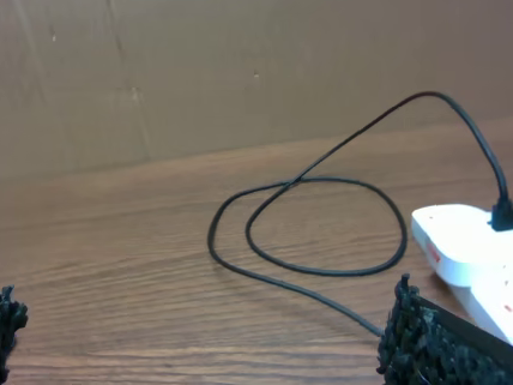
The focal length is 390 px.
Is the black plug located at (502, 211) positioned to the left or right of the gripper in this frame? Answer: I'm going with right.
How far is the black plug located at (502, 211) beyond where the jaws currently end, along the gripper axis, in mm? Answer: Looks like 160 mm.
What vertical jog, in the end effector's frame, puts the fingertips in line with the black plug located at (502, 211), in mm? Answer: The gripper should go 68 mm down.
